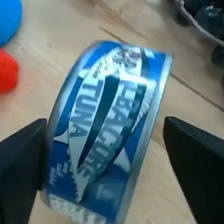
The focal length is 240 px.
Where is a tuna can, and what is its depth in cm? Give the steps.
Position in the image: (104, 128)
Opposite edges: (50, 115), (146, 145)
Size in the image = √((146 - 50)² + (145 - 115)²) = 101 px
True size ≈ 3.3 cm
Distance from the camera = focal length · true size / size in the image = 240 · 3.3 / 101 = 7.8 cm
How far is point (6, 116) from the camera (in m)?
0.17
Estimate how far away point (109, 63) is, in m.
0.09
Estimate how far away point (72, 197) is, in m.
0.08
